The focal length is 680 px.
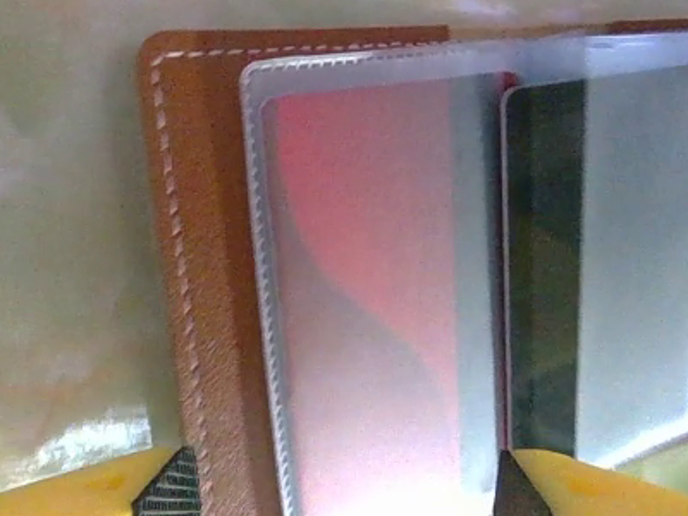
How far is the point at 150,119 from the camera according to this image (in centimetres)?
9.6

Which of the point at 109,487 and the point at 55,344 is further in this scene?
the point at 55,344

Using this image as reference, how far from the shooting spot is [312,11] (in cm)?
11.2

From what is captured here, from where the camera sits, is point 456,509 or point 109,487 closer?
point 109,487

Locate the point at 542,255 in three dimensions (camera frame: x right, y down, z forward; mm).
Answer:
(39, -1, 132)

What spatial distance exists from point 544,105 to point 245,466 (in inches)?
3.27

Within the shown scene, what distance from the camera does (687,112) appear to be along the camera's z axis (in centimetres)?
14.3

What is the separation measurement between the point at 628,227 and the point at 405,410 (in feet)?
0.203

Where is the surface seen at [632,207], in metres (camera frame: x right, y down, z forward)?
(0.060, -0.011, 0.141)

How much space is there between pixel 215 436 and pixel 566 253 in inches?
2.98

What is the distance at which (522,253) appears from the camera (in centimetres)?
12.9

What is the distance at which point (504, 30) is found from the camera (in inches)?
5.22

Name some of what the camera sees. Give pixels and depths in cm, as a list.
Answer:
- red card [372,334]: 11.7 cm

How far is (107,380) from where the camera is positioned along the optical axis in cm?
10.8

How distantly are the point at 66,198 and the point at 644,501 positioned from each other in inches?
3.38

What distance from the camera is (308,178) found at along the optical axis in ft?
0.347

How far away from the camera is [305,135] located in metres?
0.104

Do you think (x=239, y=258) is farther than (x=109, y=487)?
Yes
